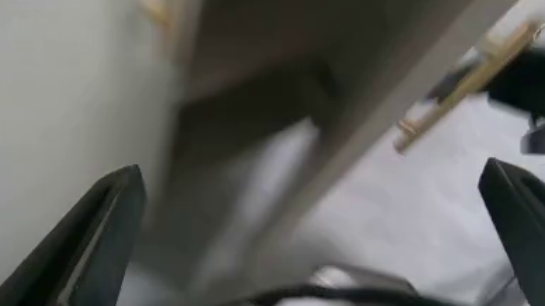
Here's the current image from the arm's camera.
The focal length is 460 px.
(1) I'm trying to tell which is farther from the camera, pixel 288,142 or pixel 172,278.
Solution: Pixel 288,142.
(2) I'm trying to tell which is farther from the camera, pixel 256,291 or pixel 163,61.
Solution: Pixel 256,291.
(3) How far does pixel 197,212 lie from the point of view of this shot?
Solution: About 887 mm.
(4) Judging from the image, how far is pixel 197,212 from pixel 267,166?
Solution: About 183 mm.
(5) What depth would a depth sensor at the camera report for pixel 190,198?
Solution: About 897 mm.
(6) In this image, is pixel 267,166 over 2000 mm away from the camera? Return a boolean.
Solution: False
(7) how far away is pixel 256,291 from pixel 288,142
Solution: About 338 mm.
